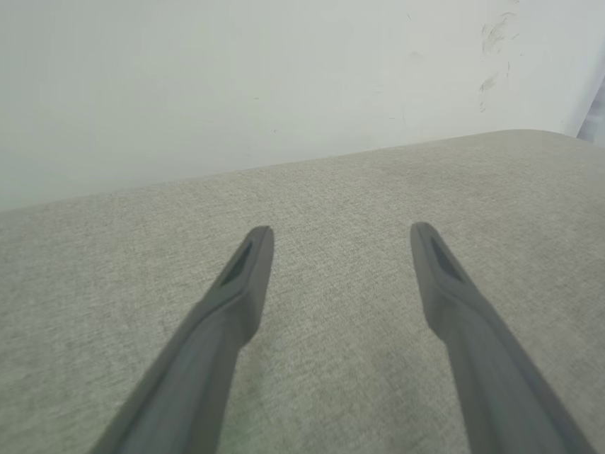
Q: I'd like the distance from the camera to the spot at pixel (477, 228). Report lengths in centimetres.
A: Around 22 centimetres.
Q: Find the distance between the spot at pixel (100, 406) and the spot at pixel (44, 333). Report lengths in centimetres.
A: Around 5 centimetres.
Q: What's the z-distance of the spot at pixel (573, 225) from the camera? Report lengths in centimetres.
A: Around 22 centimetres.
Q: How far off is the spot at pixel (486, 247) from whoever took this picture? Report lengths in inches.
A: Around 8 inches.
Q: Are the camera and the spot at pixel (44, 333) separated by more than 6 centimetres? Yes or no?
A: Yes.
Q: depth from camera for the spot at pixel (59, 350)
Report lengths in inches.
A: Around 6 inches.
